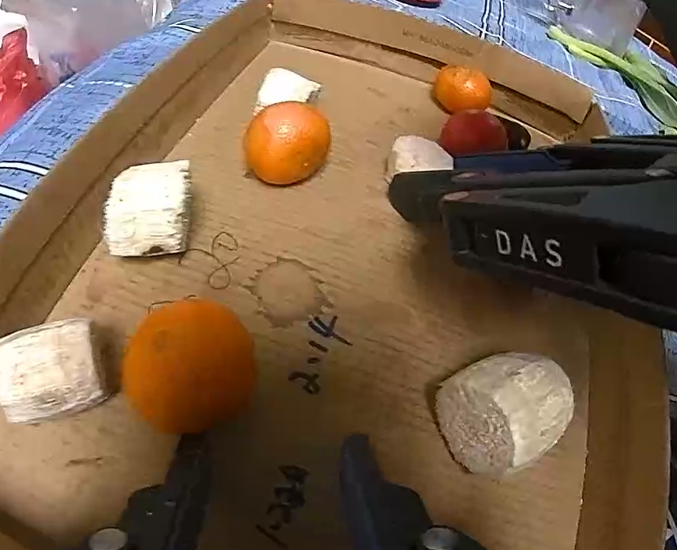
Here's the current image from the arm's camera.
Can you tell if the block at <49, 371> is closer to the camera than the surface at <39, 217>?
Yes.
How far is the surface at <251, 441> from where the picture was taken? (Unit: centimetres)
Approximately 12.6 centimetres.
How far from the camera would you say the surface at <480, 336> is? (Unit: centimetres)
Approximately 16.5 centimetres.
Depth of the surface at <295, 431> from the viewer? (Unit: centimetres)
Approximately 13.1 centimetres.
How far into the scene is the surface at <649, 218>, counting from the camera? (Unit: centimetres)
Approximately 7.2 centimetres.
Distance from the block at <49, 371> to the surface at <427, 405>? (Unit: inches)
Approximately 4.3 inches.
